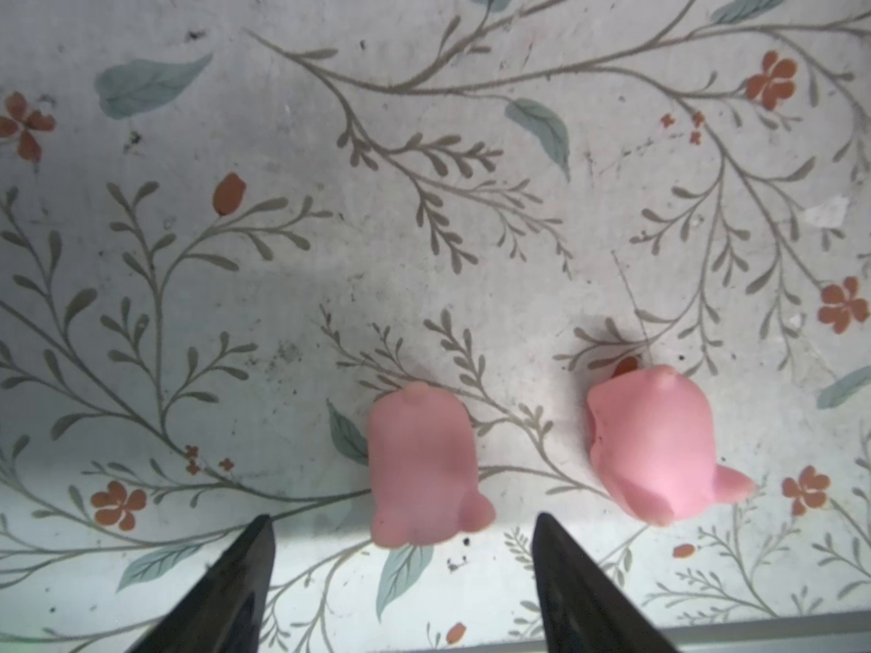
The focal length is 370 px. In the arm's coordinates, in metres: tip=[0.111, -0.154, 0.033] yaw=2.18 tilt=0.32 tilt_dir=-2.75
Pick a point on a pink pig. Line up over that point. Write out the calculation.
Pink pig: at (428, 499)
Where the gripper would land: (399, 534)
Error right in the picture: about 0.007 m
Error up in the picture: about 0.008 m
Picture right, in the arm's axes = (cos(yaw), sin(yaw)) = (cos(2.18), sin(2.18)) = (-0.572, 0.820)
Picture up, in the arm's axes = (-sin(yaw), cos(yaw)) = (-0.820, -0.572)
Move = error right * picture right + error up * picture up = 0.007 * (-0.572, 0.820) + 0.008 * (-0.820, -0.572) = (-0.011, 0.001) m
Target = tip + move = (0.111, -0.154) + (-0.011, 0.001) = (0.100, -0.153) m
Length of the move = sqrt((-0.011)^2 + 0.001^2) = 0.011 m
Lined up before moving (within 0.02 m)? 0.011 < 0.02, so yes
